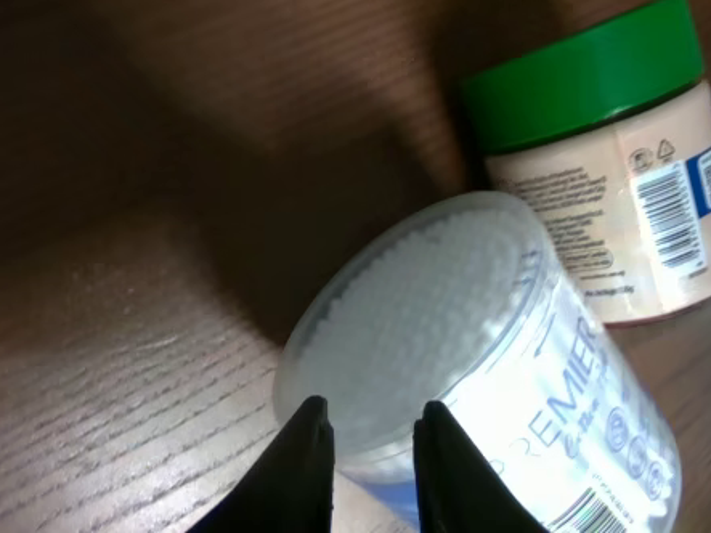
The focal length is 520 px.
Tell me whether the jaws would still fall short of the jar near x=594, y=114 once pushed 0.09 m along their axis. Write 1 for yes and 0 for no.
0
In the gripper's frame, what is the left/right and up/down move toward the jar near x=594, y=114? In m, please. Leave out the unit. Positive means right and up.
(0.058, 0.043)
